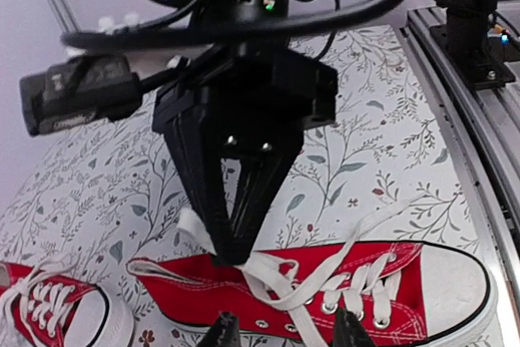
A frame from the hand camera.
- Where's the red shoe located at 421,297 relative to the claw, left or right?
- Going by the photo, right.
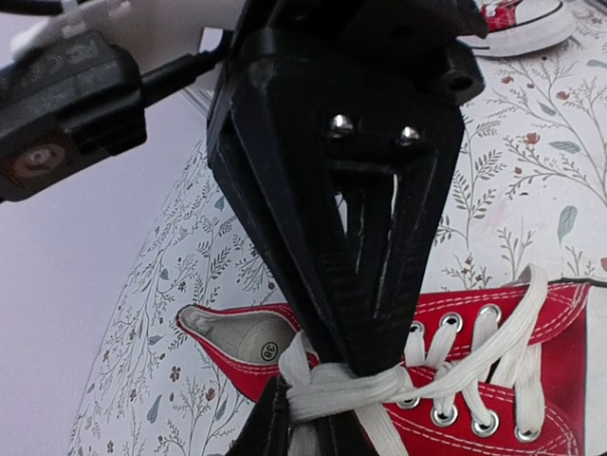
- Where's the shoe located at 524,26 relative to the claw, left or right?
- Going by the photo, right.
